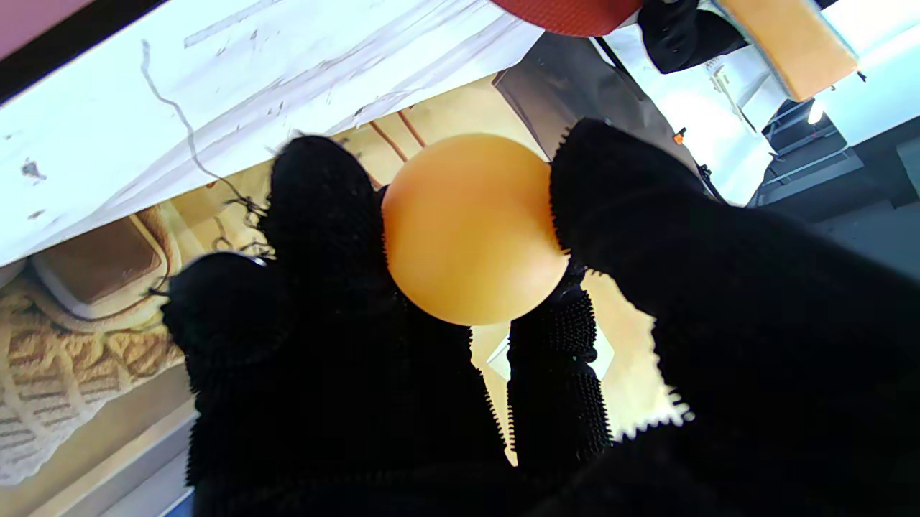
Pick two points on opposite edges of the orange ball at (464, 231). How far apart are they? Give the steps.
Real span ≈ 3.9 cm
Edge pixels: (385, 246), (550, 215)
Span in the image = √((550 − 385)² + (246 − 215)²) = 168 px
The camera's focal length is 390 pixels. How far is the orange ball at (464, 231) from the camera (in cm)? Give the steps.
Distance = focal length × real span ÷ span in the image = 390 × 3.9 ÷ 168 = 9.1 cm
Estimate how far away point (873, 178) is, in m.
3.840
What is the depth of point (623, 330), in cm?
73.4
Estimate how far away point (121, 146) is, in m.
0.313
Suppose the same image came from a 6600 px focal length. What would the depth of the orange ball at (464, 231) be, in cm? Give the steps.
Distance = focal length × real span ÷ span in the image = 6600 × 3.9 ÷ 168 = 153.2 cm
